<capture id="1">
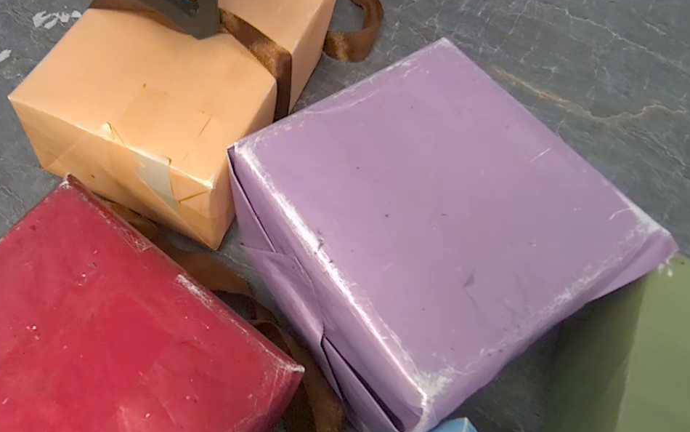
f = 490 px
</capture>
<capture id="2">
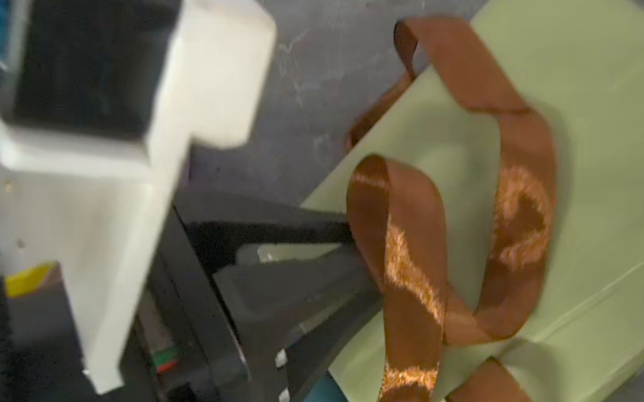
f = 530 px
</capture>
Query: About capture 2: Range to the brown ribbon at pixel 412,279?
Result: About 6.3 inches.
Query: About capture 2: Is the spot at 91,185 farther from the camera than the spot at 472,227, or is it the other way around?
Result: The spot at 472,227 is further.
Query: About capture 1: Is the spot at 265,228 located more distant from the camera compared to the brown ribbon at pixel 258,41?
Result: no
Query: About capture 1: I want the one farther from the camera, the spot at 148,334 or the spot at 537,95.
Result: The spot at 537,95 sits farther back.
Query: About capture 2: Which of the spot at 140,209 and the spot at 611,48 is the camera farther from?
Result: I think the spot at 611,48.
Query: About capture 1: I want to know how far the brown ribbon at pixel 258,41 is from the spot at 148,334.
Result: About 6.8 inches apart.
